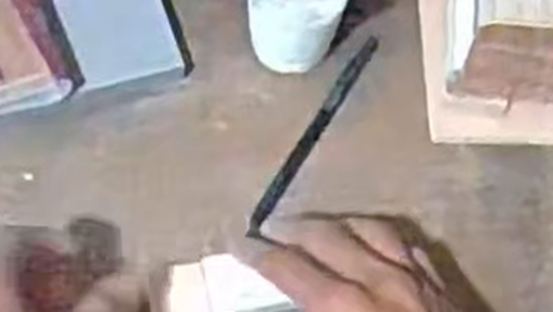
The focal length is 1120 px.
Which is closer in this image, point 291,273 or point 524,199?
point 291,273

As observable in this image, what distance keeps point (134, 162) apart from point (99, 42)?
0.234 feet

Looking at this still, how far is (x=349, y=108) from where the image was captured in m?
0.628

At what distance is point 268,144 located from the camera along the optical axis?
2.010 feet

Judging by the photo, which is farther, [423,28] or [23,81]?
[423,28]

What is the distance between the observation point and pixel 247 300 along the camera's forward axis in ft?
1.802

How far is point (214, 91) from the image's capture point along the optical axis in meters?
0.622

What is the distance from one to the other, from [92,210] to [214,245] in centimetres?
6.6

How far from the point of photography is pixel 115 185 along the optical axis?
594 mm

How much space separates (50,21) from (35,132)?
0.063 metres

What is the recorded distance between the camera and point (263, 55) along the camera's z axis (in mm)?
623

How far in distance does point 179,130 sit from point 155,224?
5.5cm

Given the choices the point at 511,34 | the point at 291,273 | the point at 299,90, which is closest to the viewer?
the point at 291,273

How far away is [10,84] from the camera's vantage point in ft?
1.901

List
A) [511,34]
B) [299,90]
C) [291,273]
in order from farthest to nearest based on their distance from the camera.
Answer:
[299,90]
[511,34]
[291,273]

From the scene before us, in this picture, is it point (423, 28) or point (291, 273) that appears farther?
point (423, 28)

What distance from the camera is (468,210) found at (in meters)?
0.606

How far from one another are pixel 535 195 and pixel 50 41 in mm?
273

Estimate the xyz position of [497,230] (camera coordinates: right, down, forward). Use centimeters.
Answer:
(12.0, 4.0, 60.1)

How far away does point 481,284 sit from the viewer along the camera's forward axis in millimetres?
590

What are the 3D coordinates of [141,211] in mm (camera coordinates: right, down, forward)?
(-71, 29, 590)

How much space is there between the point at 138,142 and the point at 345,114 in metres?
0.116

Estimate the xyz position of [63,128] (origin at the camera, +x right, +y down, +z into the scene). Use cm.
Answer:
(-11.4, -1.5, 60.2)
